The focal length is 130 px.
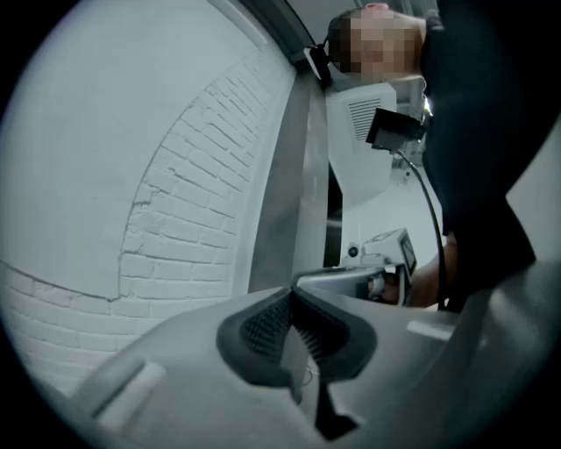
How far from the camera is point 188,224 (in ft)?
0.812

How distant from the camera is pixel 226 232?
31.9 centimetres

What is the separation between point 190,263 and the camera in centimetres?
25.6

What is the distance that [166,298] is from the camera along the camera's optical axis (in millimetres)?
216

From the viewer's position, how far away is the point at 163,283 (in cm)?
21.0

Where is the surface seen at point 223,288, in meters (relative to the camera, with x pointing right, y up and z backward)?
(-0.157, -0.173, -0.325)

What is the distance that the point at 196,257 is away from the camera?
10.49 inches

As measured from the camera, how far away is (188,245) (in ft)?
0.820

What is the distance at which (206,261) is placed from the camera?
0.285m

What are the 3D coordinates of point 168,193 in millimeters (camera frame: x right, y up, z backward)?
(-220, 62, -209)

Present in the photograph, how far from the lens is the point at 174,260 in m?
0.230
